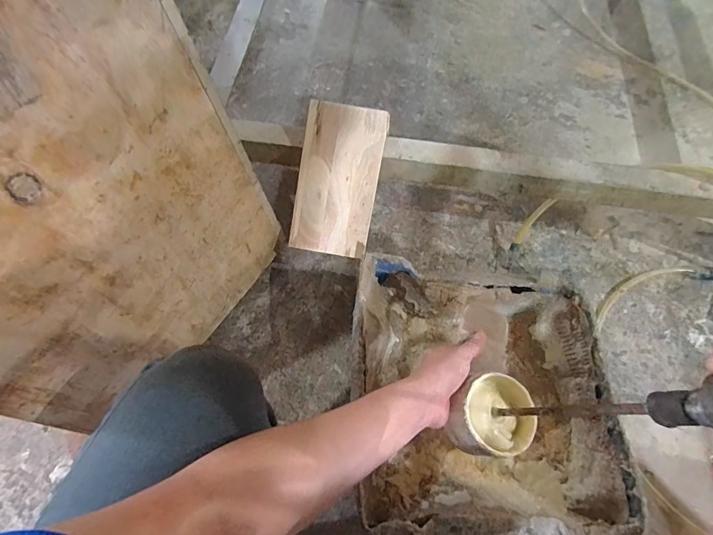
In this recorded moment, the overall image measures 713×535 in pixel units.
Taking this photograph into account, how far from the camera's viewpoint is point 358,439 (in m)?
0.33

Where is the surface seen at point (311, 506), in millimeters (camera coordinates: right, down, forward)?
(-34, 180, 299)

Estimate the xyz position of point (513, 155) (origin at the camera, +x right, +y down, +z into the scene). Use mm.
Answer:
(267, -190, 683)

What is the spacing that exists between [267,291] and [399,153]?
34.5cm

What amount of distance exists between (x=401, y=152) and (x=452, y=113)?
1.182 feet

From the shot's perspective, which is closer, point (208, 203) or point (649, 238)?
point (208, 203)

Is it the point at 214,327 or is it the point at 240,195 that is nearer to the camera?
the point at 240,195

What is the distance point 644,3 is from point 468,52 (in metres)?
0.54

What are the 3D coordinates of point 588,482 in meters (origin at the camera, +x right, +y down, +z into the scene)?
(0.327, 0.303, 0.553)

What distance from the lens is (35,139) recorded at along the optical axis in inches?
12.21

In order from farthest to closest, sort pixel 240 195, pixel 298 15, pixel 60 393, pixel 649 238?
pixel 298 15 → pixel 649 238 → pixel 240 195 → pixel 60 393

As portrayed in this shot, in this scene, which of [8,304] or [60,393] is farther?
[60,393]

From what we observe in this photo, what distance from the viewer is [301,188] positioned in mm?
667

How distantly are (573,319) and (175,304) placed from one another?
605mm

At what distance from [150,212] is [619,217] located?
866 mm

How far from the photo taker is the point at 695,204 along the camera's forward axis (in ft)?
2.11

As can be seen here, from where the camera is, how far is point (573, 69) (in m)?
1.01

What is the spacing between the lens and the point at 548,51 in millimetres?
1034

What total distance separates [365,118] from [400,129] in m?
0.32

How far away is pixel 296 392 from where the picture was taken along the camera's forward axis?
2.215 feet

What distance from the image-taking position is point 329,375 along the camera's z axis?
68.7 cm

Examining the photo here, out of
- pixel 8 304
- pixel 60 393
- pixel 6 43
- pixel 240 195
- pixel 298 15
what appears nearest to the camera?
pixel 6 43

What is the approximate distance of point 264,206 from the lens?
2.037 feet
